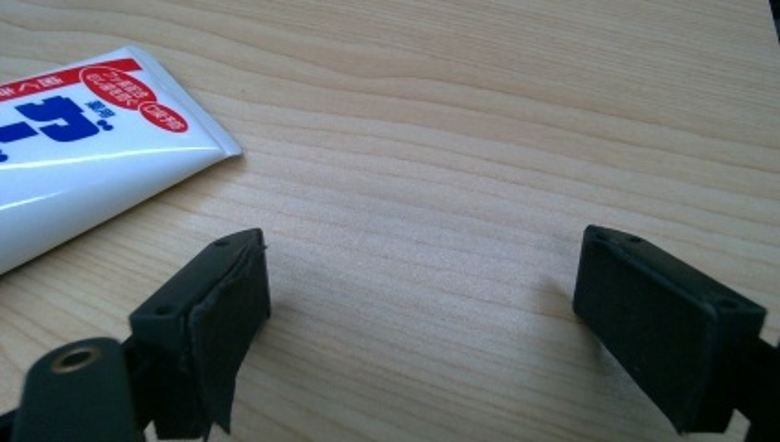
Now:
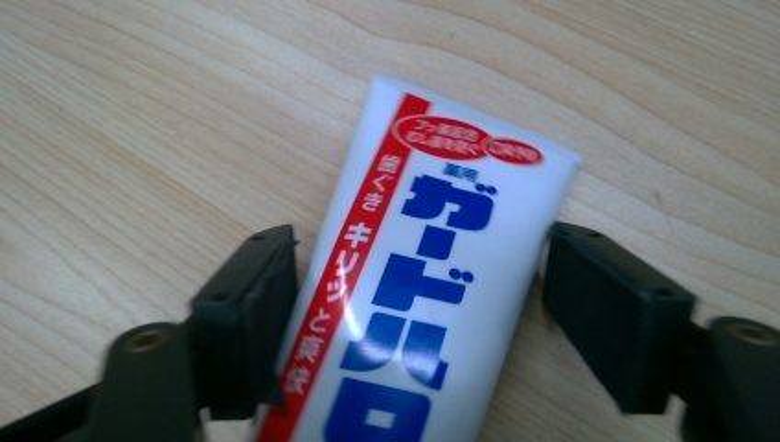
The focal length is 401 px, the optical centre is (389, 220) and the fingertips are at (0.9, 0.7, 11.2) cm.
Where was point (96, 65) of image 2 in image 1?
out of view
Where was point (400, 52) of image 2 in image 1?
[49, 36]
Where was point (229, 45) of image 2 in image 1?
out of view
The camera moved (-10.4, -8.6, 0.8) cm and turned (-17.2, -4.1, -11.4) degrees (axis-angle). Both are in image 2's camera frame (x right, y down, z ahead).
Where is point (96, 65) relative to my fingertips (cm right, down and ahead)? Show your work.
Match in image 1: out of view, so can't triangulate
Depth ≈ 12.1 cm
Right of the camera = (x − centre x) × depth / focal length = (96 − 389) × 12.1 / 401 = -8.8 cm
Down from the camera = (y − centre y) × depth / focal length = (65 − 220) × 12.1 / 401 = -4.7 cm
From the fingertips = (right, down, depth) − fingertips = (-8.8, -4.7, 12.1) − (0.9, 0.7, 11.2) = (-9.7, -5.4, 0.9) cm
Between the fingers? no
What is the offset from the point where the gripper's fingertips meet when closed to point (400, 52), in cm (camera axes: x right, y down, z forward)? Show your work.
Match in image 1: (49, 36)
Lens distortion: small
With the camera's turn undone = (49, 36) rotated by (17.2, 4.1, 11.4) degrees = (84, -200)
Shift in x = 84 − 400 = -316 px
Pixels from centre = 84 − 389 = -305 px
Depth = (focal length × move right − pixels from centre × move ahead) / shift = (401 × (-10.4) − (-305) × 0.8) / (-316) = (-4170.4 − (-244)) / (-316) = -3926.4 / (-316) = 12.4 cm
Right of the camera = (x − centre x) × depth / focal length = (400 − 389) × 12.4 / 401 = 0.3 cm
Down from the camera = (y − centre y) × depth / focal length = (52 − 220) × 12.4 / 401 = -5.2 cm
From the fingertips = (right, down, depth) − fingertips = (0.3, -5.2, 12.4) − (0.9, 0.7, 11.2) = (-0.6, -5.9, 1.2) cm
Between the fingers? no
